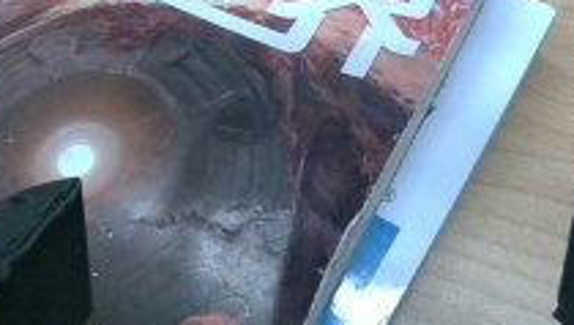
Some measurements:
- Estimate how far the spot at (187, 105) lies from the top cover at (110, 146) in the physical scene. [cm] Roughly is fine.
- Estimated: 2 centimetres.
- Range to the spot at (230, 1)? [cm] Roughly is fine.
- It's roughly 15 centimetres from the lens.
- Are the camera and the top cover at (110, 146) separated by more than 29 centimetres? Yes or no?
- No
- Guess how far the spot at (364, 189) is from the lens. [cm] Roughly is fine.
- 12 centimetres or so.
